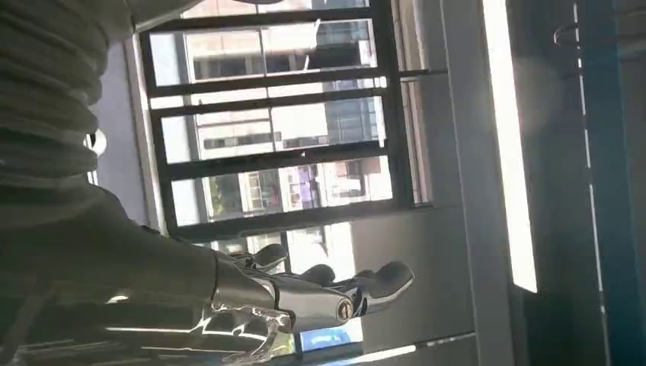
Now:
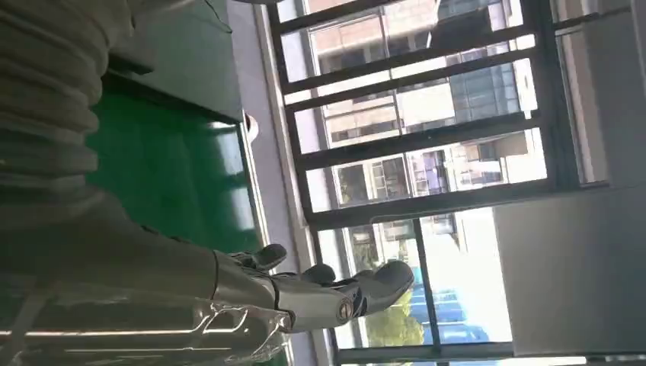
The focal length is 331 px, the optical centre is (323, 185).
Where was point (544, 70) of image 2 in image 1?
[392, 108]
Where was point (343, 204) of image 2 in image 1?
[213, 216]
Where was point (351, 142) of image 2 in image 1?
[226, 154]
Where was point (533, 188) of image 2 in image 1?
[381, 206]
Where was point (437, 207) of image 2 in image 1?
[303, 221]
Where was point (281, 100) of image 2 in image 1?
[146, 103]
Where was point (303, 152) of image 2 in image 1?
[169, 161]
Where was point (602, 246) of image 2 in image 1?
[428, 254]
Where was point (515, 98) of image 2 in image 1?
[371, 128]
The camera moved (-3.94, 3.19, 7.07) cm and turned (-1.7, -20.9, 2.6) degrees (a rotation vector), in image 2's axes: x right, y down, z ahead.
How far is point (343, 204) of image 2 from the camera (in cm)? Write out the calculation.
Same point in image 1: (213, 216)
Lens distortion: small
Corrected for the turn = (213, 216) rotated by (1.7, 20.9, -2.6) degrees = (339, 207)
Disparity in x = 339 − 343 = -4 px, too small to triangulate
Depth ≈ 264.0 cm
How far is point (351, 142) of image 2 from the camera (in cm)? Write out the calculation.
Same point in image 1: (226, 154)
Lens distortion: small
Corrected for the turn = (226, 154) rotated by (1.7, 20.9, -2.6) degrees = (348, 147)
Disparity in y = 147 − 142 = 5 px, too small to triangulate
Depth ≈ 257.7 cm
